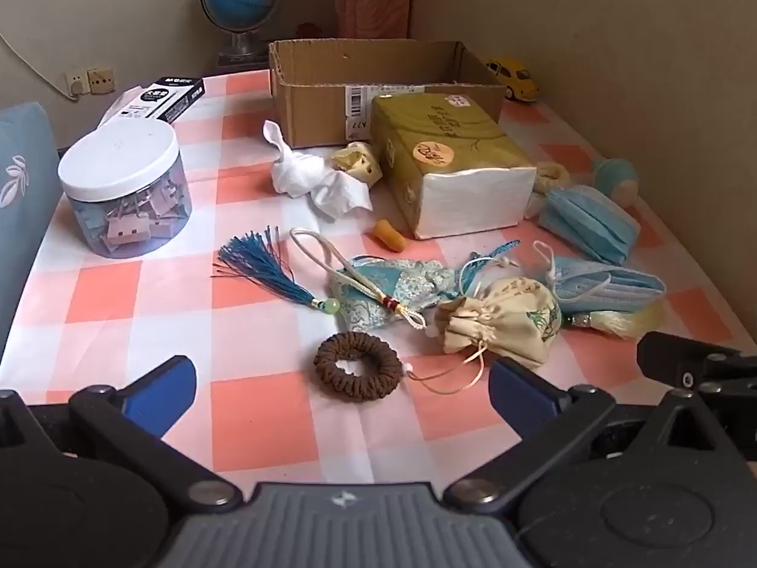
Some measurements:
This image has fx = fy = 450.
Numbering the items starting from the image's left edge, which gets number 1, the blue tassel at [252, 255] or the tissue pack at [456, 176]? The blue tassel.
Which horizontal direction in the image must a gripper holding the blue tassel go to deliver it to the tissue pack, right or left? Right.
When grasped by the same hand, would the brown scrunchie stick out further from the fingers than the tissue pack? No.
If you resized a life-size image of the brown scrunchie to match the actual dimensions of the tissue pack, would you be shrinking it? No.
